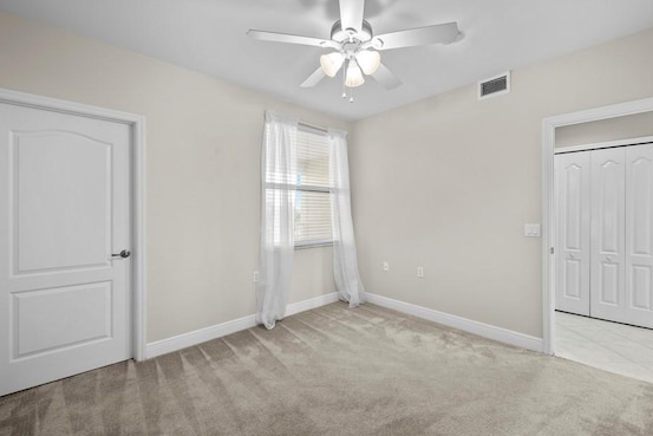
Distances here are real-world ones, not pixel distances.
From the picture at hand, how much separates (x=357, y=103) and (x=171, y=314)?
3.02m

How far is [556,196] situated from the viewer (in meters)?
3.95

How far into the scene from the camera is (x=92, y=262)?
2.62m

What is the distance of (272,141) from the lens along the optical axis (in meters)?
3.62

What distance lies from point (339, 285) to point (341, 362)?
1666mm

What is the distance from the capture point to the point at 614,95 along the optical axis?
2392mm

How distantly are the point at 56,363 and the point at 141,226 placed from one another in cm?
116

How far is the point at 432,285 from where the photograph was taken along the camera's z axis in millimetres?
3639

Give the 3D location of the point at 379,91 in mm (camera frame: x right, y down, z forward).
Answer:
(589, -1378, 3467)

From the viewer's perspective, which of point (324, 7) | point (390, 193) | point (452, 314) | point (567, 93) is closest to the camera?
point (324, 7)

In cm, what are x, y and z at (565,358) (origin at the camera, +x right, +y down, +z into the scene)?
(207, 122, 264)

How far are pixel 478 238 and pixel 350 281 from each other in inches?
69.1

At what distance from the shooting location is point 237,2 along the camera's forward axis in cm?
208

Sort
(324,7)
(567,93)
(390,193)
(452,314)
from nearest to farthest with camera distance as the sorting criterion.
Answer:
(324,7) < (567,93) < (452,314) < (390,193)

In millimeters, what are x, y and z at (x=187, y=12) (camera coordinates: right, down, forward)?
(-935, -1387, 2213)

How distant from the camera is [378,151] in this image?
4240 mm

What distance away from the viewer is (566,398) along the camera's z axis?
2.05 m

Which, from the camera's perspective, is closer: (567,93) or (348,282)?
(567,93)

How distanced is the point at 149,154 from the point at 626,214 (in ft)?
16.2

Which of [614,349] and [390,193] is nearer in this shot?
[614,349]

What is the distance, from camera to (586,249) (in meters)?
3.72

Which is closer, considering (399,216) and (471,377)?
(471,377)

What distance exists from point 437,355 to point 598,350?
153cm
